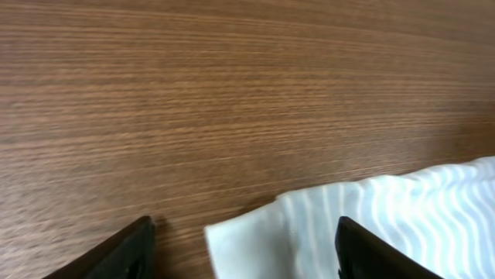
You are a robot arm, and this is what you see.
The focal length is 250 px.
### Work out how far the gripper fingertips are from the garment at <425, 208>.
The gap is 111 mm.

